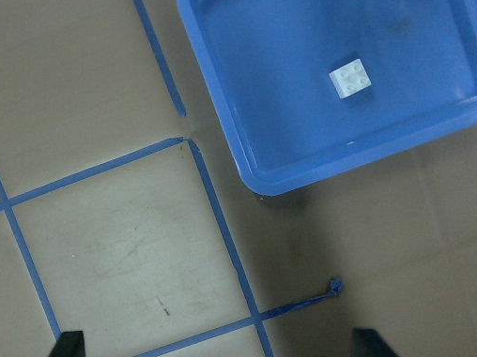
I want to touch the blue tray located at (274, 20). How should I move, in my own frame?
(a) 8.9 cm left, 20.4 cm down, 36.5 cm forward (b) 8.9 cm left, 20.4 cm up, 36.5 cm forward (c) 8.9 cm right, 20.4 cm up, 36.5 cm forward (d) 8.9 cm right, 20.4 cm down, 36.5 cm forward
(c)
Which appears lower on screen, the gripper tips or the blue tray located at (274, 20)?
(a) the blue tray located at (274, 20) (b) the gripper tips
(b)
